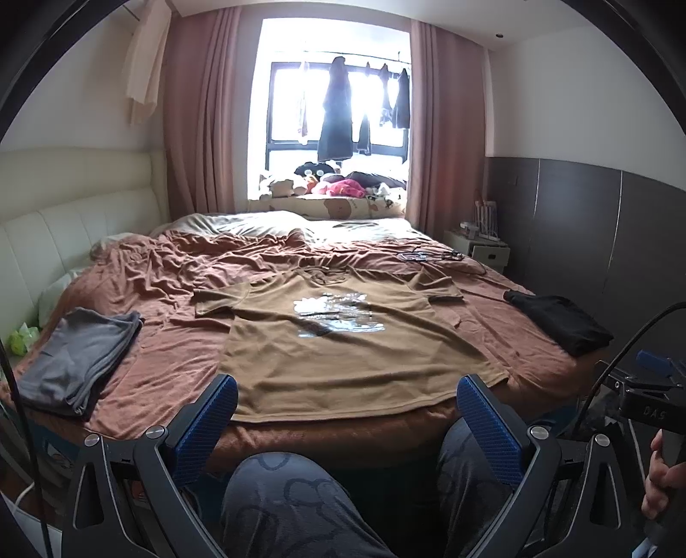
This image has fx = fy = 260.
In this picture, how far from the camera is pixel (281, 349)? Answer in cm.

The depth is 50.1 centimeters.

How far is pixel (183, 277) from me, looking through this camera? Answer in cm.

Maybe 82.4 centimeters.

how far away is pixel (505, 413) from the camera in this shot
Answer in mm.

The camera is 75 millimeters from pixel (505, 413).

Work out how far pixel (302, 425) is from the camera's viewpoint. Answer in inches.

Pixel (302, 425) sits about 12.9 inches away.

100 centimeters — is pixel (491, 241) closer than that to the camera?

No

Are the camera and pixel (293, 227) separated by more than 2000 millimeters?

No

